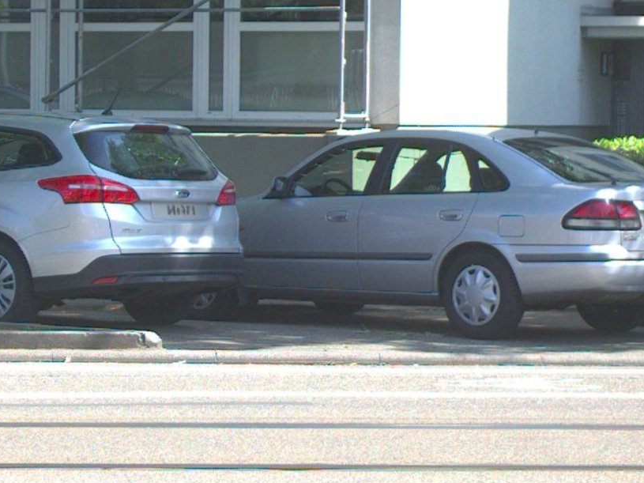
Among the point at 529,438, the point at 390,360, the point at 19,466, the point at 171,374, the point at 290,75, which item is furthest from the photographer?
the point at 290,75

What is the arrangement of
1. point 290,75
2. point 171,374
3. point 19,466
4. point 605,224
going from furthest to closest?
1. point 290,75
2. point 605,224
3. point 171,374
4. point 19,466

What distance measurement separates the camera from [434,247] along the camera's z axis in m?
18.6

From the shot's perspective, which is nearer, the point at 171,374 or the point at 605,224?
the point at 171,374

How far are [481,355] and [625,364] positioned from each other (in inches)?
36.7

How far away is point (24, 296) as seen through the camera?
59.2 feet

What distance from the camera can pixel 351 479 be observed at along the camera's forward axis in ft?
36.1

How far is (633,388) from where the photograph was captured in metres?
15.2

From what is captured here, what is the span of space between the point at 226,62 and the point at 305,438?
15.0 m

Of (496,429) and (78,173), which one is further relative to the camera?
(78,173)

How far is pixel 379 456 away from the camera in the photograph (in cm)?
1183

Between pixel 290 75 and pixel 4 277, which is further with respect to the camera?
pixel 290 75

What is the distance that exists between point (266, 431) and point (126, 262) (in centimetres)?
498

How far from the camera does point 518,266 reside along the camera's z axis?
59.4 ft

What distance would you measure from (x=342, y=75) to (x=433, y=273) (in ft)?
27.5

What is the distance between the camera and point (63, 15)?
27.7 metres

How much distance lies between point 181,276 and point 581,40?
47.2 feet

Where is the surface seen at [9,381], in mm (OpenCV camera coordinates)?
(-1746, 775, 15044)

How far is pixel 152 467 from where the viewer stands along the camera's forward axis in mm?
11365

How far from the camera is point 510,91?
28870mm

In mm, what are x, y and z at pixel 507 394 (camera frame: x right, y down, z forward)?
(989, 814, 14515)

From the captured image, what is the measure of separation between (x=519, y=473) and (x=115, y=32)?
16715mm

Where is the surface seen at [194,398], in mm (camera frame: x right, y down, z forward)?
(-659, 812, 14047)
